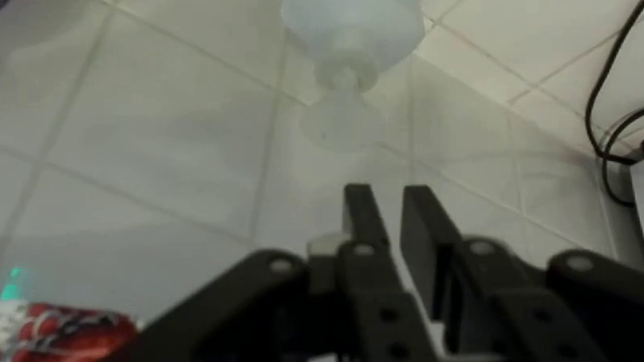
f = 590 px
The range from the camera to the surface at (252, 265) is 12.0 cm.
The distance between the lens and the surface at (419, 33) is 30.1 cm.
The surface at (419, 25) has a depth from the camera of 29.9 cm.
